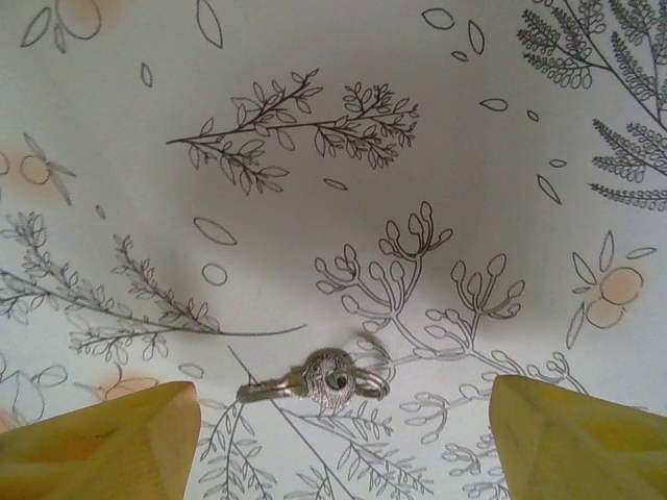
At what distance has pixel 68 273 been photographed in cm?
10.3

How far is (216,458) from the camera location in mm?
122

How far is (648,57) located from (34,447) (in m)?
0.137

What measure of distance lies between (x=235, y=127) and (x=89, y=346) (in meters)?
0.073

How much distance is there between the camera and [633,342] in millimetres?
107

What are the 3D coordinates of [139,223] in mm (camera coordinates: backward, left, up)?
(-98, 48, 7)

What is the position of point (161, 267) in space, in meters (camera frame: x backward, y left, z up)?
(-0.102, 0.044, -0.004)

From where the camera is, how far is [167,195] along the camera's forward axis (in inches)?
3.77

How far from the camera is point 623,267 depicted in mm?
100

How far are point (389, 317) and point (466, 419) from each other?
0.041 metres

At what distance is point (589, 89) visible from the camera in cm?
8.7

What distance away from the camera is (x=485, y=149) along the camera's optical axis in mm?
91

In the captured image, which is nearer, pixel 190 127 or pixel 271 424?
pixel 190 127

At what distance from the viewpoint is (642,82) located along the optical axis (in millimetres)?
86

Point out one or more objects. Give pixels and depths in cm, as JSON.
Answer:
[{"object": "key", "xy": [307, 380], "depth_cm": 11.2}]

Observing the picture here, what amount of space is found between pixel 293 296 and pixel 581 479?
0.069 m

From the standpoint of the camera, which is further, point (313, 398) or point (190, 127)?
point (313, 398)
